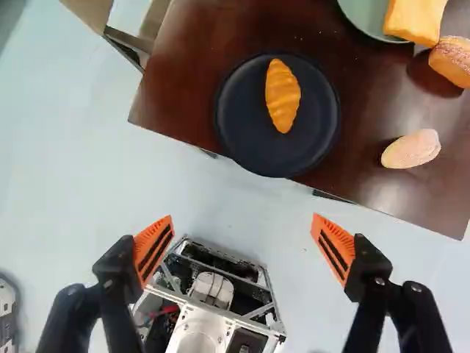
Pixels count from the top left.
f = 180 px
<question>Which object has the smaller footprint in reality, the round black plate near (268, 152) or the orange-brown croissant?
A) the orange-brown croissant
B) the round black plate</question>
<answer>A</answer>
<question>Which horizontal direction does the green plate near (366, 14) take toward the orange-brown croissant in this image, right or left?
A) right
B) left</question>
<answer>B</answer>
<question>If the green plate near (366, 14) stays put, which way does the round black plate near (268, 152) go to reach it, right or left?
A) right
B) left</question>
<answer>A</answer>
